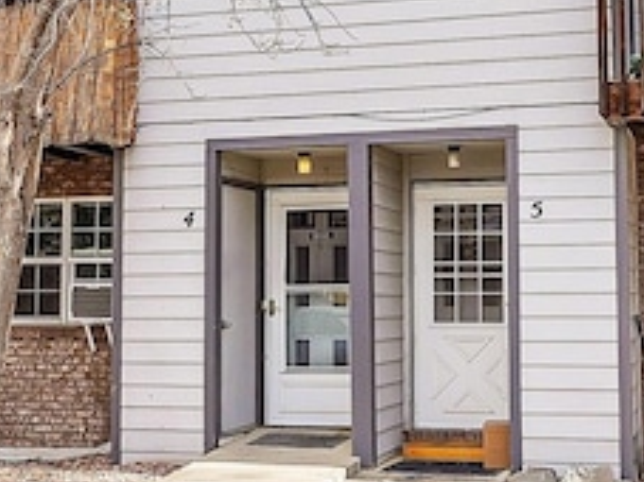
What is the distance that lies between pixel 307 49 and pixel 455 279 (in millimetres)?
2474

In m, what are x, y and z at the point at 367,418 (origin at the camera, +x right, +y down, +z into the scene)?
(0.38, 1.43, 9.92)

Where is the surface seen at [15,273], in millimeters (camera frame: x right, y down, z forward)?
(-2220, 230, 9071)

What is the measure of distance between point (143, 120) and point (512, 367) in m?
3.84

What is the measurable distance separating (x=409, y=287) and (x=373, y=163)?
148 centimetres

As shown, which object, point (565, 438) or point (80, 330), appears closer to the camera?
point (565, 438)

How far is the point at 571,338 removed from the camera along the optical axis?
9351 mm

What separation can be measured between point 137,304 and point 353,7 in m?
3.14

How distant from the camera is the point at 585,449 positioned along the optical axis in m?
9.32

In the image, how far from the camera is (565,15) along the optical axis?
9.46 metres

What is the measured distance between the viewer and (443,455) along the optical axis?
1047cm

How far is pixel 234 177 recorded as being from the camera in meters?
10.9

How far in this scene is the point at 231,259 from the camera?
10817mm

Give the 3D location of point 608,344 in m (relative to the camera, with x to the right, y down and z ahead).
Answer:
(2.20, 0.79, 9.23)

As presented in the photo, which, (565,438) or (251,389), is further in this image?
(251,389)

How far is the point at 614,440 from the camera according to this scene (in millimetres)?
9233

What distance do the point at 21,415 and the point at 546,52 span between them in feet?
19.5

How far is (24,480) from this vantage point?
9740 millimetres

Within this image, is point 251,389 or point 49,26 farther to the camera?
point 251,389

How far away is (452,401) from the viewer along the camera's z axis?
10.9 m

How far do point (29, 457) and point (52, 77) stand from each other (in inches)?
142
